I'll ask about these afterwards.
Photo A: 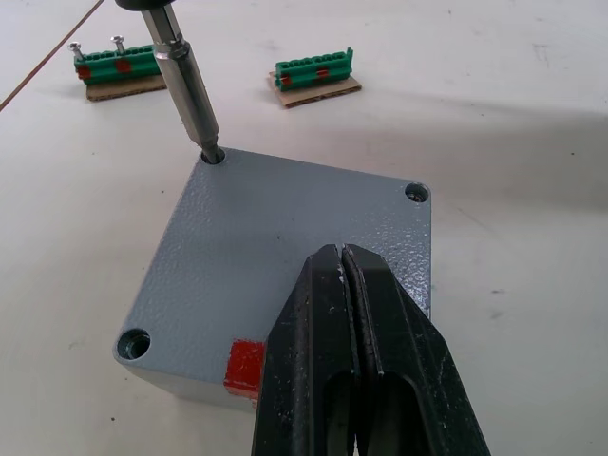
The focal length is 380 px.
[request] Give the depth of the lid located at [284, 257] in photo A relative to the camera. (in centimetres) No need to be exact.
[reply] Roughly 11 centimetres from the viewpoint.
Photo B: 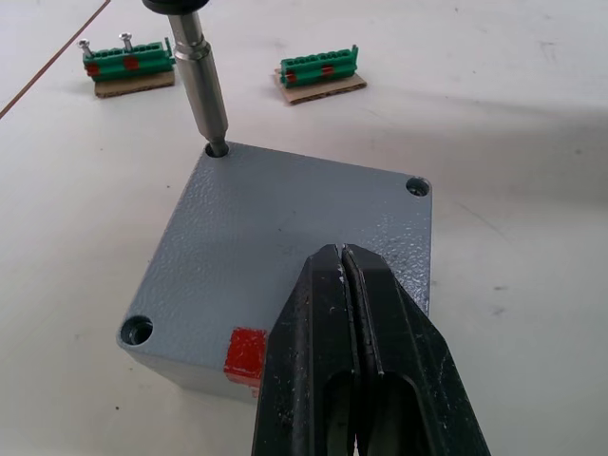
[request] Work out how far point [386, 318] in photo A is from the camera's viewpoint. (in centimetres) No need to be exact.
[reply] Approximately 7 centimetres.
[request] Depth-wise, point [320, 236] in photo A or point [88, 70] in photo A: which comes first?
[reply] Point [320, 236] in photo A, by the look of it.
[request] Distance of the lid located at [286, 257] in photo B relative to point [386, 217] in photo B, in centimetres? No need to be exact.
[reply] I get 3 centimetres.
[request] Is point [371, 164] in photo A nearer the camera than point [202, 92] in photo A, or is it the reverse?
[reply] Point [202, 92] in photo A sits closer.
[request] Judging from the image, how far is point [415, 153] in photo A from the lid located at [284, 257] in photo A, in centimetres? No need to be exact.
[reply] About 13 centimetres apart.
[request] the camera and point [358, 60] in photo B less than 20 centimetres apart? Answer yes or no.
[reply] No
